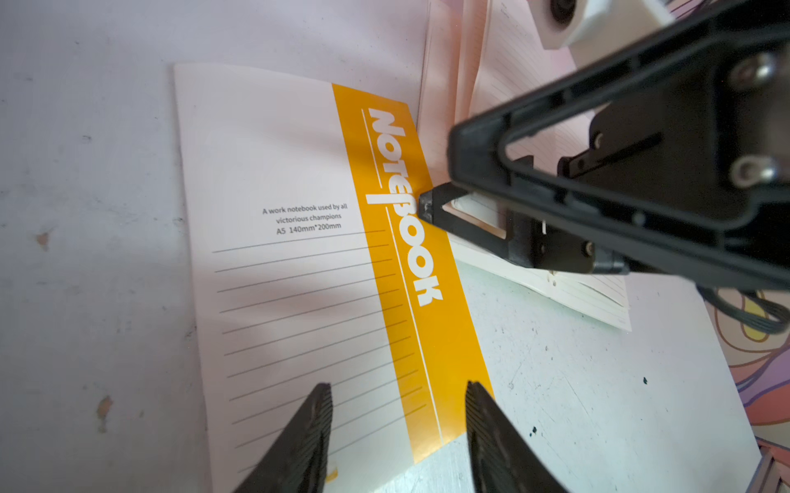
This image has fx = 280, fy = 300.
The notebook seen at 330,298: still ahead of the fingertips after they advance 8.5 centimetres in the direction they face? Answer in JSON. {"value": false}
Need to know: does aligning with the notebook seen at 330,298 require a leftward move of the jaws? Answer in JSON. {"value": true}
